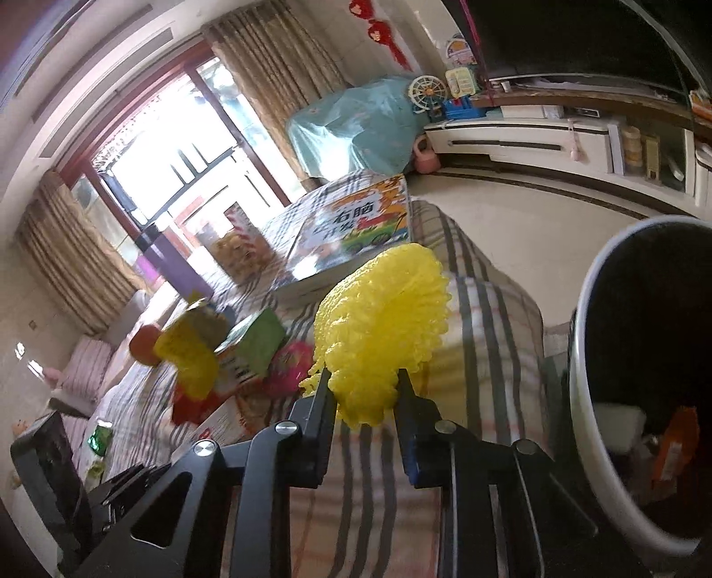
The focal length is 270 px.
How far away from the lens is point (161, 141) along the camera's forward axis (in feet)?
7.730

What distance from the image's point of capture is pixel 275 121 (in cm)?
189.5

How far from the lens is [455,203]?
1.266 meters

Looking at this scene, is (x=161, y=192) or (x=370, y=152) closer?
(x=370, y=152)

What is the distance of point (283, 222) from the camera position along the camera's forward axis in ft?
1.845

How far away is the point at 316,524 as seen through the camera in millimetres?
121

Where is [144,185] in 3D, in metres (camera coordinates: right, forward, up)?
(-2.959, 2.582, 1.643)

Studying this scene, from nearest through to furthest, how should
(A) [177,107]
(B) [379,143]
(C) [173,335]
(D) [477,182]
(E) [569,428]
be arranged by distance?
1. (E) [569,428]
2. (C) [173,335]
3. (D) [477,182]
4. (B) [379,143]
5. (A) [177,107]

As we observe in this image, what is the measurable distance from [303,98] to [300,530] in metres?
2.730

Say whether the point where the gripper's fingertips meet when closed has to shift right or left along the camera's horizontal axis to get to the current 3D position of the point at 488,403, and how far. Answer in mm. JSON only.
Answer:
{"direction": "right", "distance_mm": 56}

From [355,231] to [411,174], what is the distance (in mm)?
1725

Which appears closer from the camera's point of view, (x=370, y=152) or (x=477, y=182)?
(x=477, y=182)

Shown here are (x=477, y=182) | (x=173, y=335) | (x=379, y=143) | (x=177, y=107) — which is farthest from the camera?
(x=177, y=107)

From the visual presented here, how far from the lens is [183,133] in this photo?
2.516m

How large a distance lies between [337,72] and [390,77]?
2.716 ft

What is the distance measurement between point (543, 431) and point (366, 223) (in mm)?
255

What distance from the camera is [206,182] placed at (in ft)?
10.116

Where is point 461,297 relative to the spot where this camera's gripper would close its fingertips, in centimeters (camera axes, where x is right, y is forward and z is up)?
(6.4, 4.2, 4.2)

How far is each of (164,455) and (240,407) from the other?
18.7 centimetres

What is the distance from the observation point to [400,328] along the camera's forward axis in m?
0.113

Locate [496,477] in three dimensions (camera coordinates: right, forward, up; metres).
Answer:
(0.039, 0.061, -0.050)

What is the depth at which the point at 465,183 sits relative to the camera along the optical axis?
4.417 feet

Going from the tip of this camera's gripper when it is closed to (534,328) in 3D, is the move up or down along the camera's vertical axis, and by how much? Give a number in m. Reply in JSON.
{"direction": "up", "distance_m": 0.021}

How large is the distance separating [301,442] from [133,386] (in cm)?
62.3

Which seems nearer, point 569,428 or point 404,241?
point 569,428

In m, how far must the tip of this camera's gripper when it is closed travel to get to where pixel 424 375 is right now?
0.036

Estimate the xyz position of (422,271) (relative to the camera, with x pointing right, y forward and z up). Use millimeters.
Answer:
(29, 129, 16)
